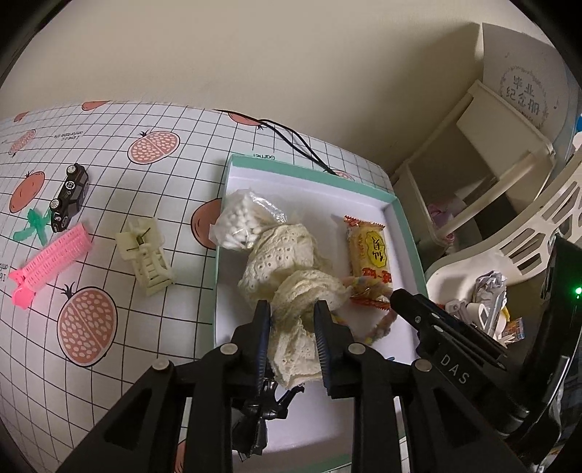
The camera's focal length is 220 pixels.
Q1. how much farther is the spot at pixel column 294, row 227 compared to the spot at pixel column 297, row 302
A1. 33 mm

Q2. What depth does the camera see the spot at pixel column 171, row 203 at?
A2. 194 mm

Q3. Need the farther of the spot at pixel column 462, row 378 and the spot at pixel column 110, row 182 from the camera.
A3. the spot at pixel column 110, row 182

Q4. What's the range from the camera to the spot at pixel column 294, row 326?
A4. 118 mm

Q5. What's the length of the vector from the spot at pixel column 294, row 326 to the spot at pixel column 171, row 203?
A5. 166 mm

